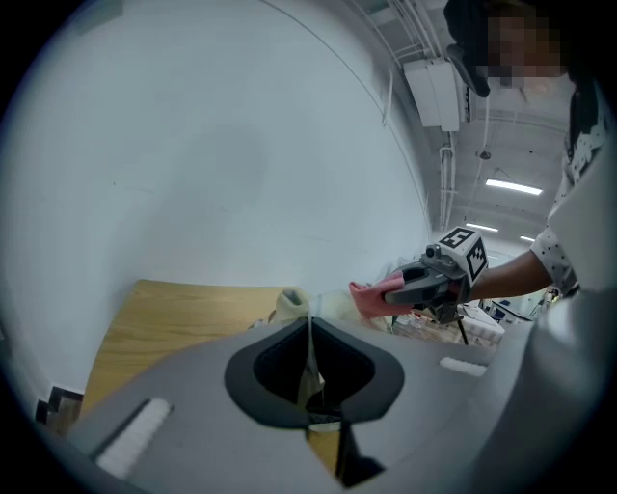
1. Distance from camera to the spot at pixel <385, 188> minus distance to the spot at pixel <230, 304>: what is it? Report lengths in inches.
28
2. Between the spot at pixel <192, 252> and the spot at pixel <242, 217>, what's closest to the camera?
spot at pixel <192, 252>
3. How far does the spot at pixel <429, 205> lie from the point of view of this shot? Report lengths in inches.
107
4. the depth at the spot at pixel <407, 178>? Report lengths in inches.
56
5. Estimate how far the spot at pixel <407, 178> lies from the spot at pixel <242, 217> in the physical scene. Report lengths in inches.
73
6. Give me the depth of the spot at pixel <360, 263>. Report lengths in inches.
40
